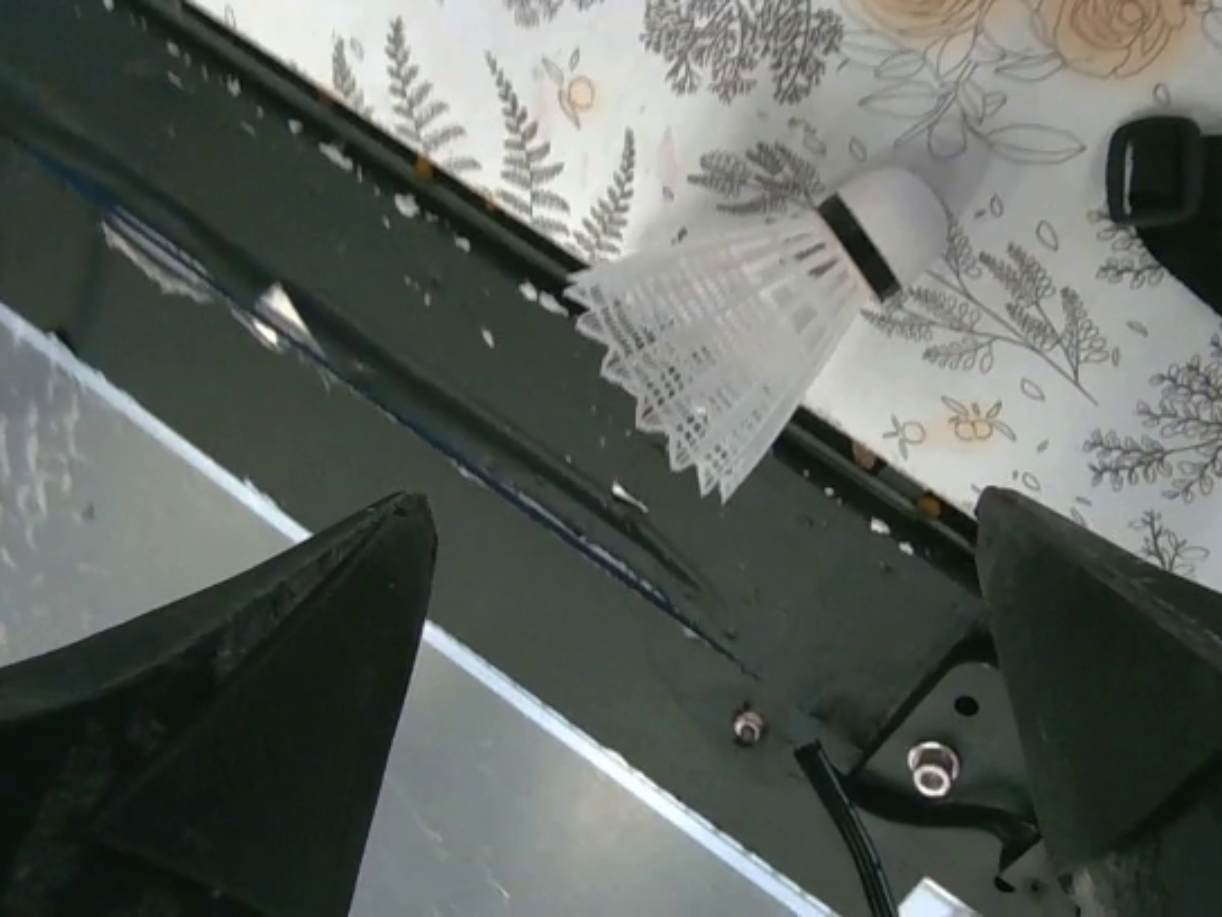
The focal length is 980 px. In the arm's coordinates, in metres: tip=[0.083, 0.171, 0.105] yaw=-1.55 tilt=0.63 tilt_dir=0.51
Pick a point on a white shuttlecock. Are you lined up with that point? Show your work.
White shuttlecock: pixel (821, 266)
Going straight down, the gripper lands at: (834, 346)
Gap right in the picture ≈ -0.005 m
Gap up in the picture ≈ 0.018 m
Picture right, in the arm's axes = (cos(yaw), sin(yaw)) = (cos(-1.55), sin(-1.55)) = (0.021, -1.000)
Picture up, in the arm's axes = (-sin(yaw), cos(yaw)) = (1.000, 0.021)
Move = gap right × picture right + gap up × picture up = -0.005 × (0.021, -1.000) + 0.018 × (1.000, 0.021) = (0.018, 0.005) m
New position = tip + move = (0.083, 0.171) + (0.018, 0.005) = (0.101, 0.176) m
Length of the move = √(0.018² + 0.005²) = 0.019 m
Lined up (within 0.02 m)? 0.019 < 0.02, so yes
